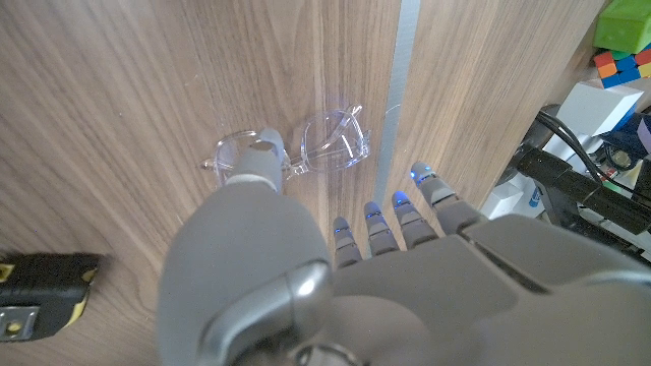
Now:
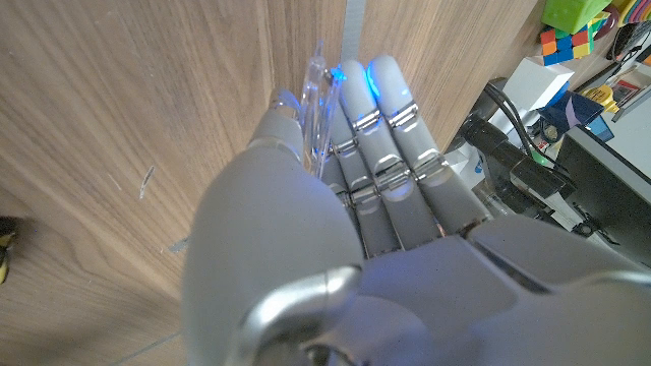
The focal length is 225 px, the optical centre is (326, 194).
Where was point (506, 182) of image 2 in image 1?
[573, 216]
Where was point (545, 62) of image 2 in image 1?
[605, 85]
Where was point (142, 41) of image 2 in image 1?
[218, 96]
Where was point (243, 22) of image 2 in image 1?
[302, 73]
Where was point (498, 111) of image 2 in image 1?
[554, 138]
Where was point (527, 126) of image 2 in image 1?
[589, 153]
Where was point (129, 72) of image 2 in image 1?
[205, 123]
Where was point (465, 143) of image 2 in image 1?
[517, 175]
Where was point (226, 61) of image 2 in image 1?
[285, 108]
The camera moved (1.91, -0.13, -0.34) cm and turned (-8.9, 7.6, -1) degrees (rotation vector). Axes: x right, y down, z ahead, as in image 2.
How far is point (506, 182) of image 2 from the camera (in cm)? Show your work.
Match in image 1: (573, 216)
Lens distortion: small
With the camera's turn undone = (573, 216) rotated by (8.9, -7.6, 1) degrees = (514, 184)
Shift in x = 514 - 506 = 8 px, too small to triangulate
Depth: about 56.0 cm
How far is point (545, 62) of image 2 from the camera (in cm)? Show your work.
Match in image 1: (605, 85)
Lens distortion: small, but non-square pixels can throw off triangulation
Depth: about 40.5 cm
